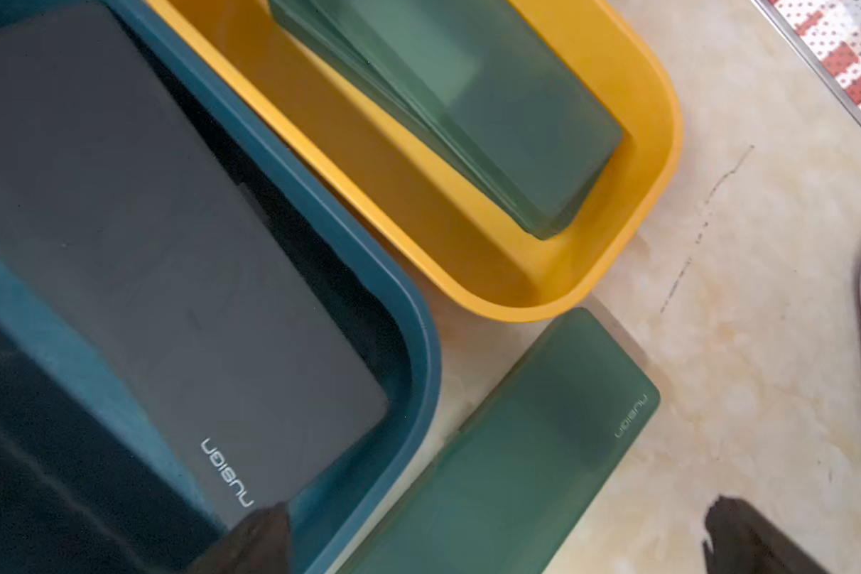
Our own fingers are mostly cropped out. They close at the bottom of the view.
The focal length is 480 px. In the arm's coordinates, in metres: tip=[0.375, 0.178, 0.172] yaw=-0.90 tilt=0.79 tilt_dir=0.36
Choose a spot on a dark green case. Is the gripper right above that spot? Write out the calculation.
Dark green case: pixel (473, 500)
Where the gripper would land: (401, 466)
Error right in the picture ~ 0.033 m
Error up in the picture ~ -0.013 m
Picture right, in the arm's axes = (cos(yaw), sin(yaw)) = (cos(-0.90), sin(-0.90)) = (0.622, -0.783)
Picture up, in the arm's axes = (-sin(yaw), cos(yaw)) = (0.783, 0.622)
Move = error right * picture right + error up * picture up = 0.033 * (0.622, -0.783) + (-0.013) * (0.783, 0.622) = (0.010, -0.034) m
Target = tip + move = (0.375, 0.178) + (0.010, -0.034) = (0.385, 0.144) m
Length of the move = sqrt(0.010**2 + (-0.034)**2) = 0.035 m
Lined up (within 0.02 m)? 0.035 >= 0.02, so no
